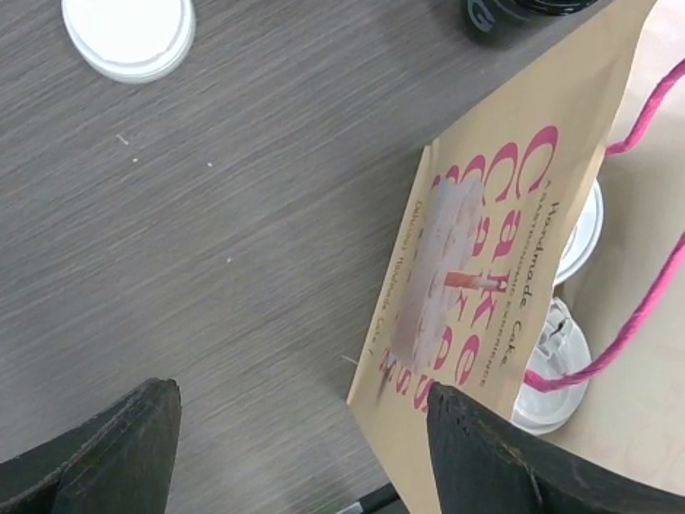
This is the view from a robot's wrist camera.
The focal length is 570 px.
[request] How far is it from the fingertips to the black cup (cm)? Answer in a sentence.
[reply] The gap between the jaw tips and the black cup is about 31.8 cm.
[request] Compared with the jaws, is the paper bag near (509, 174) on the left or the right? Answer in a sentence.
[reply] Relative to the end effector, the paper bag near (509, 174) falls on the right.
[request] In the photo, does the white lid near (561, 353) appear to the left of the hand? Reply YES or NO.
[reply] NO.
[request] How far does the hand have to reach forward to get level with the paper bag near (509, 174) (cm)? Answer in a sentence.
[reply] The approach-axis offset between the TCP and the paper bag near (509, 174) is 12.4 cm.
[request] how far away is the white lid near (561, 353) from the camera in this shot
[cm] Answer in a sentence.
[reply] In this image, the depth of the white lid near (561, 353) is roughly 35.0 cm.
